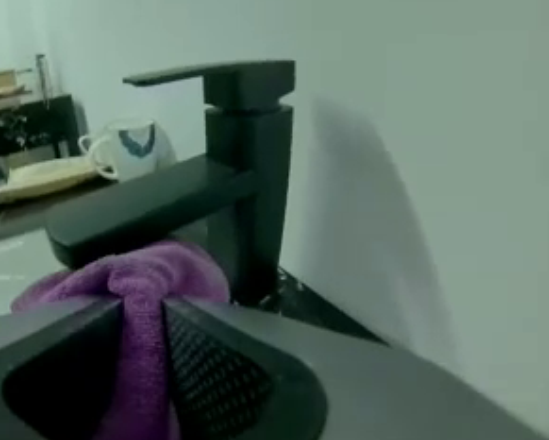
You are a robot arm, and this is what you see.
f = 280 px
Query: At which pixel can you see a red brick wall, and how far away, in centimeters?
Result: I can't see the red brick wall here.
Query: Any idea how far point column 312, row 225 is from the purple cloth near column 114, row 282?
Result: 17.0 centimeters.
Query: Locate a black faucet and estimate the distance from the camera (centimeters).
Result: column 244, row 165, 16.3 centimeters
